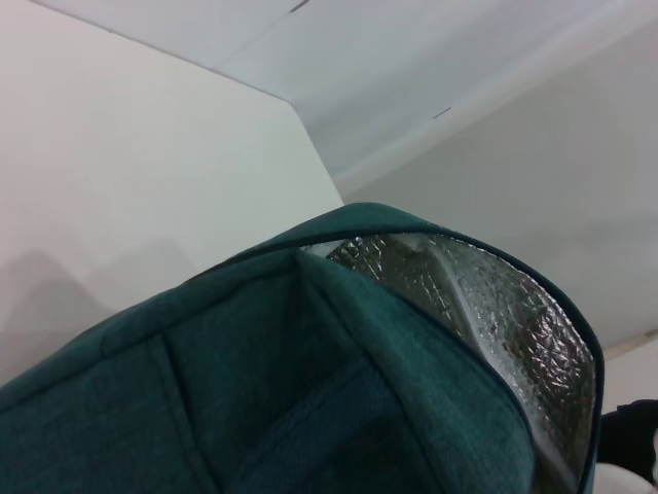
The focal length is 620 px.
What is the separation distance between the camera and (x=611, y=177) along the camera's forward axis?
135.2 cm

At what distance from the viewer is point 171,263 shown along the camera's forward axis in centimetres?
42.5

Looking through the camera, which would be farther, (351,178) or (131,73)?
(351,178)

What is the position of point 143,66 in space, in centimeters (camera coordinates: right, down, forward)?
(-14.7, -15.1, 51.9)

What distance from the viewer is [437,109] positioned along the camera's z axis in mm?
1159

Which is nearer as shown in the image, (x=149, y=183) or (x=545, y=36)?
(x=149, y=183)

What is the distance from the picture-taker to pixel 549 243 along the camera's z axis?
1419 mm

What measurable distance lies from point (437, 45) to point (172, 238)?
1.832 feet

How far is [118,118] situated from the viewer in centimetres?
45.2

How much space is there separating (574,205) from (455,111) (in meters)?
0.369

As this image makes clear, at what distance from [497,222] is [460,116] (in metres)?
0.284

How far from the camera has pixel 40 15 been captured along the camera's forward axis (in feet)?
1.396

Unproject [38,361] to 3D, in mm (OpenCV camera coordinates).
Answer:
(-133, 52, 296)

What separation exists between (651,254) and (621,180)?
178 millimetres

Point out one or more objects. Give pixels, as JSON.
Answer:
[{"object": "bag", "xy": [309, 402]}]

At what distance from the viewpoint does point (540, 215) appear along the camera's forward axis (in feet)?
4.620

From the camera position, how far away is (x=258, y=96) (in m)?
0.726

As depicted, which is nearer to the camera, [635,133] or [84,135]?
[84,135]
